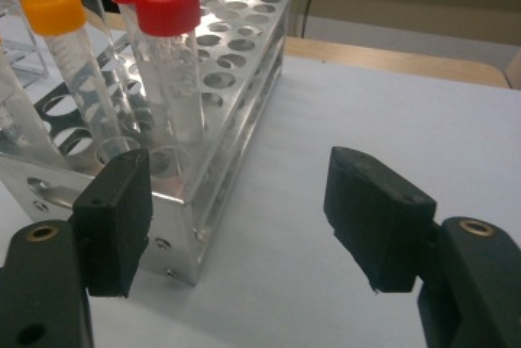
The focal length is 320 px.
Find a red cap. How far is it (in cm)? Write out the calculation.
Position in the image: (168, 18)
Endpoints: (138, 18), (198, 18)
Apparent span = 198 - 138 = 60 px
Real span ≈ 1.9 cm
Distance = focal length * real span / apparent span = 320 * 1.9 / 60 = 10.1 cm
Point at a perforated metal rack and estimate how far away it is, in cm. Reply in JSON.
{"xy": [240, 29], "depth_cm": 22.7}
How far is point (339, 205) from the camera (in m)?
0.092
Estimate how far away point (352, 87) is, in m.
0.310
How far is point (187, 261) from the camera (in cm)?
15.4
